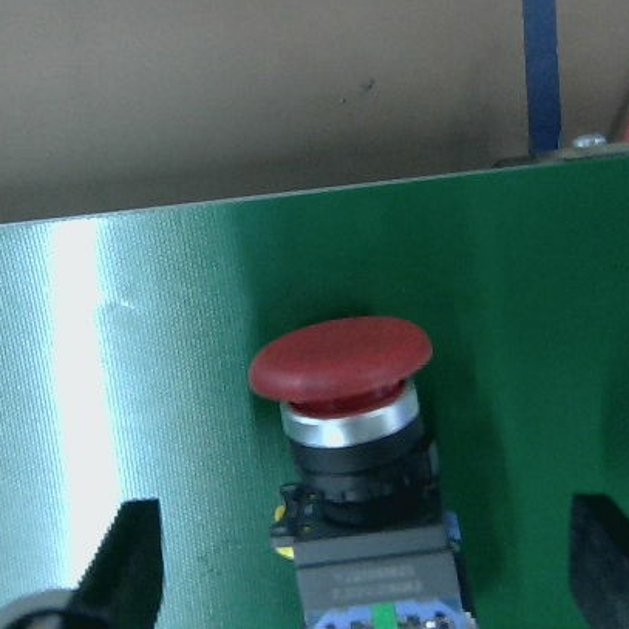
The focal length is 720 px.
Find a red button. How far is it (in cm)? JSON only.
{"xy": [339, 367], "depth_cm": 15.6}
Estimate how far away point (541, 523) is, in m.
0.175
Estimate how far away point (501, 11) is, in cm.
22.9
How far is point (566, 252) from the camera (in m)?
0.167
